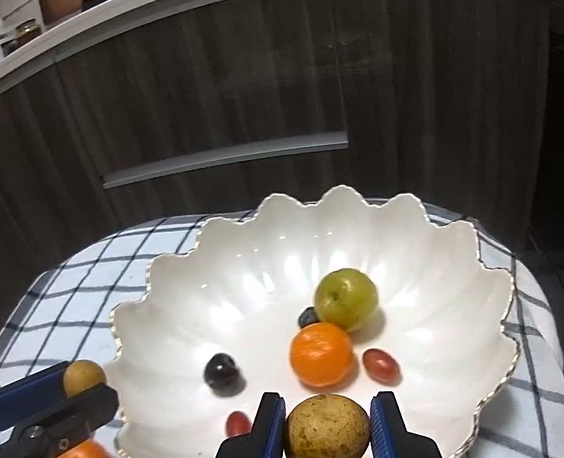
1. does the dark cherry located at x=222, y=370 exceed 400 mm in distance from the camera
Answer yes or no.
No
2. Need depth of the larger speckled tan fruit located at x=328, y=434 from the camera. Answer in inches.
3.8 in
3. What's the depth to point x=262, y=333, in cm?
32.1 cm
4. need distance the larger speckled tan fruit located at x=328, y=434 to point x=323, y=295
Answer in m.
0.188 m
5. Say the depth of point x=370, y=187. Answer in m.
0.851 m
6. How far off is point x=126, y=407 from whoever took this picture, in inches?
8.8 in
